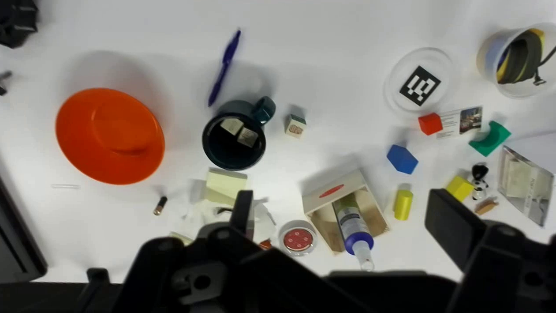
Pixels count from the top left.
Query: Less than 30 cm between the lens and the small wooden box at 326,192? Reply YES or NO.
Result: NO
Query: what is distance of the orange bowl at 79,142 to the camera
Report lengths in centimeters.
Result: 58.6 cm
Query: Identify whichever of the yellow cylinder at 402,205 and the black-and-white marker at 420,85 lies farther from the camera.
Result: The yellow cylinder
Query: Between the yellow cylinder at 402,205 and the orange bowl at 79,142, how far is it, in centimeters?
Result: 63.9 cm
